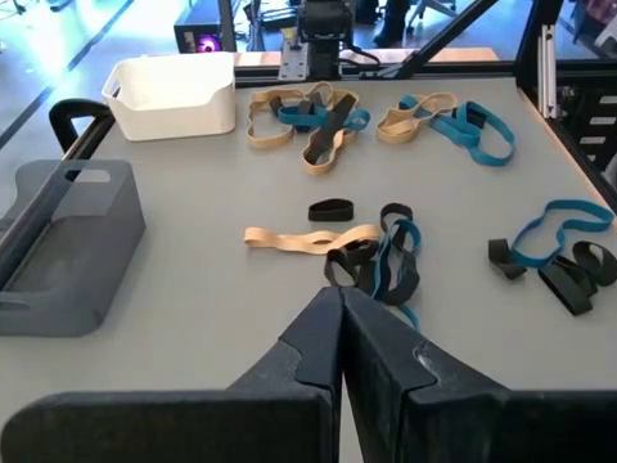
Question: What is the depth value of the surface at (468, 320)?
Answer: I'd estimate 402 mm.

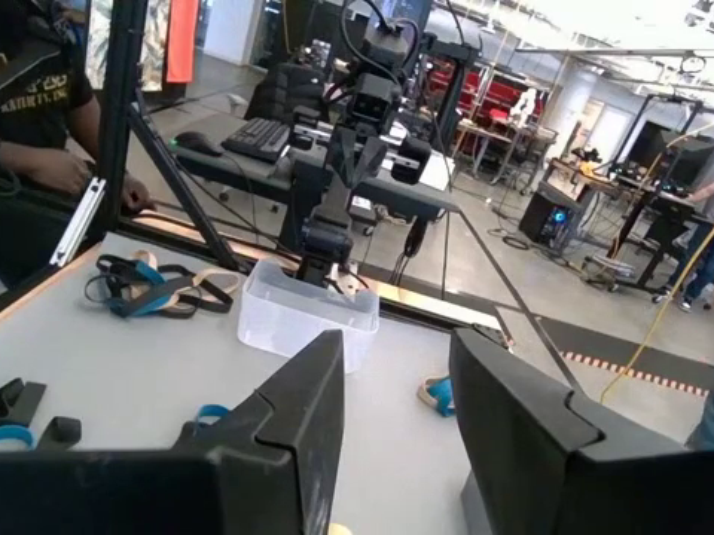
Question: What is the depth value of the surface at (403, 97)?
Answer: I'd estimate 661 mm.

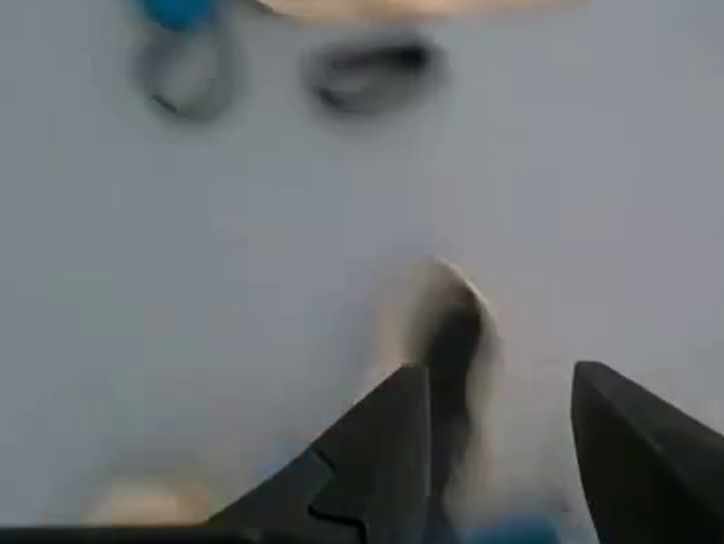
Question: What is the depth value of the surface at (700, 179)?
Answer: I'd estimate 276 mm.

